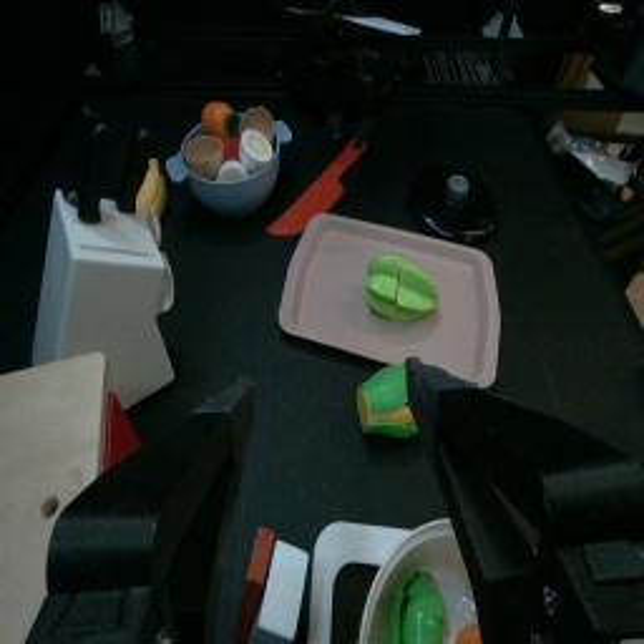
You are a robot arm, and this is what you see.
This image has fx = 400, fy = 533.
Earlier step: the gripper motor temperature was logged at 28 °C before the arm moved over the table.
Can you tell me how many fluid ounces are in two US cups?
Two US cups equal 16 US fluid ounces.
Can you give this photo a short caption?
Toy kitchen items on a dark table
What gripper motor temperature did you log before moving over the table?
28 °C
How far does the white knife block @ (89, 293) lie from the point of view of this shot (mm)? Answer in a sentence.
The camera is separated from the white knife block @ (89, 293) by 304mm.
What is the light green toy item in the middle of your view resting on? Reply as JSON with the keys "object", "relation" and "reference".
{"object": "light green toy item", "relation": "on", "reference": "pinkish tray"}
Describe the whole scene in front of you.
Two black gripper fingers reach over a dark tabletop set with toy food and kitchenware. A pinkish tray holding a green toy item sits near the middle, with a blue bowl of toy food and a red knife behind it. A white knife block and a wooden board are on the left, and a pale bowl is partly visible at the bottom.
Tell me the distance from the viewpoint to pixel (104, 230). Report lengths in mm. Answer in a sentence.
Pixel (104, 230) appears at a camera distance of 317mm.
